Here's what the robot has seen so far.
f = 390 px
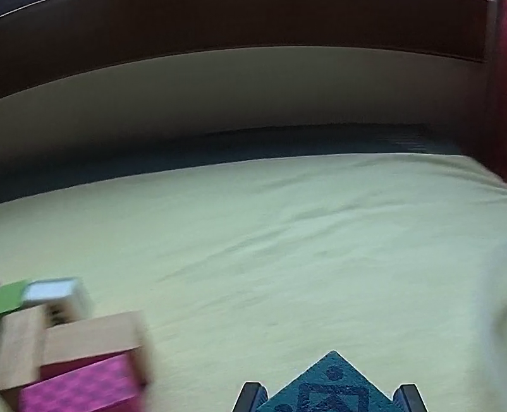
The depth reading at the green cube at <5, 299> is 21.5 centimeters.
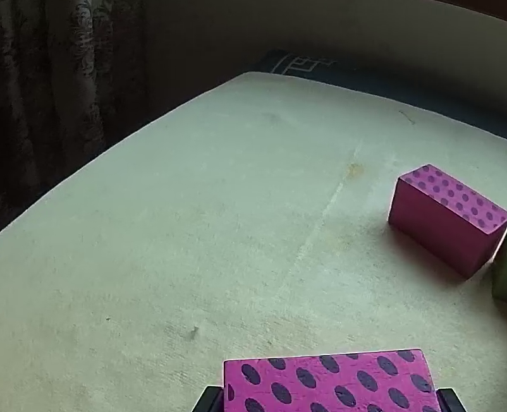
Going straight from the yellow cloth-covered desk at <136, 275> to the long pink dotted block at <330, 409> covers 12.5 centimeters.
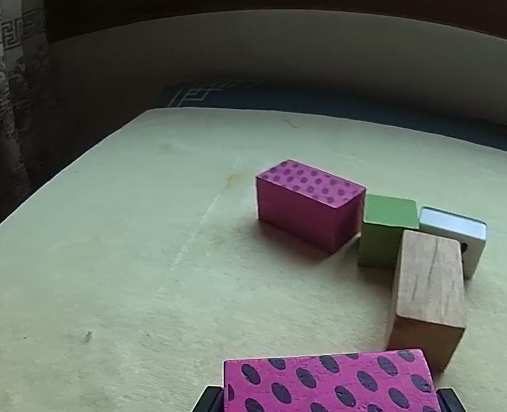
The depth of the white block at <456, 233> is 17.9 centimeters.
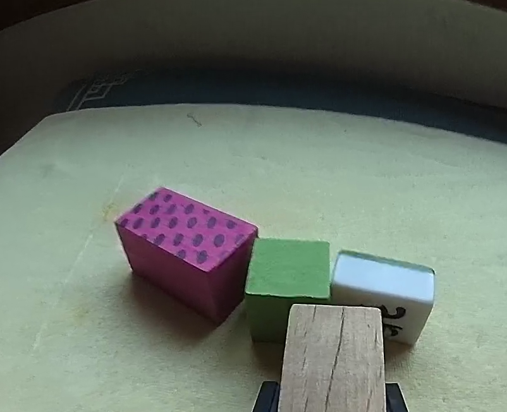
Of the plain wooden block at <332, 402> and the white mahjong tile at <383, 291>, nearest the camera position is the plain wooden block.
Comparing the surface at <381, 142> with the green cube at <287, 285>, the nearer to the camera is the green cube at <287, 285>.
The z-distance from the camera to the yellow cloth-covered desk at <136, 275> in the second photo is 18.3 centimeters.
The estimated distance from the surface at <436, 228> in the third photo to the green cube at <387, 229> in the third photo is 2.7 centimeters.
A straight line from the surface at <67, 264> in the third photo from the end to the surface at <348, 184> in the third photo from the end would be 17.4 centimeters long.
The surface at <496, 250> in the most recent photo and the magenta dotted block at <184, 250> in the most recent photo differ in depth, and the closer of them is the magenta dotted block at <184, 250> in the most recent photo.
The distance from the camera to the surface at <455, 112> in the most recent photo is 32.9 centimeters.
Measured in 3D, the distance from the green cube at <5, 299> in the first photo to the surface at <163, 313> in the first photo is 11.2 centimeters.
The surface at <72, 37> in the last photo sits 41.7 centimeters from the camera.
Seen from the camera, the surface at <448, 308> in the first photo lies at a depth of 21.9 centimeters.
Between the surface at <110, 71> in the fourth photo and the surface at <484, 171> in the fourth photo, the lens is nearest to the surface at <484, 171> in the fourth photo.
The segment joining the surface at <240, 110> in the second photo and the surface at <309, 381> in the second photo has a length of 28.0 centimeters.
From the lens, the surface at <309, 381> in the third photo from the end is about 9.3 centimeters away.
